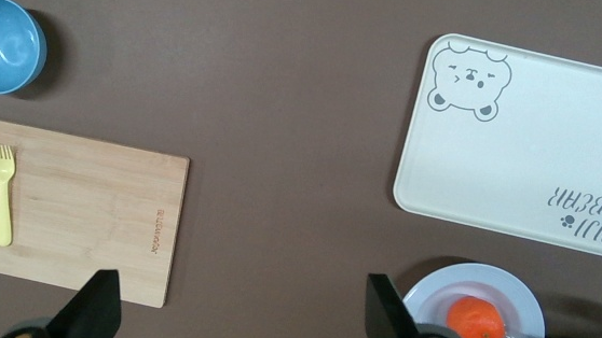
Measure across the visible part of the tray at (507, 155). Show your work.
Actual size ≈ 26.5 cm
Edge pixels: (500, 231), (540, 54)
Size in pixels = √((540 - 500)² + (231 - 54)²) = 181 px
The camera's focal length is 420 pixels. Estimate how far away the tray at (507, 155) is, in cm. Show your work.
Distance = focal length · actual size / size in pixels = 420 · 26.5 / 181 = 61.5 cm
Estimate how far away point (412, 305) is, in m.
0.617
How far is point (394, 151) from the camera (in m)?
0.618
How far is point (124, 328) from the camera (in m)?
0.661
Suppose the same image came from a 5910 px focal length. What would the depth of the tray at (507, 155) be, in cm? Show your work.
Distance = focal length · actual size / size in pixels = 5910 · 26.5 / 181 = 865.3 cm
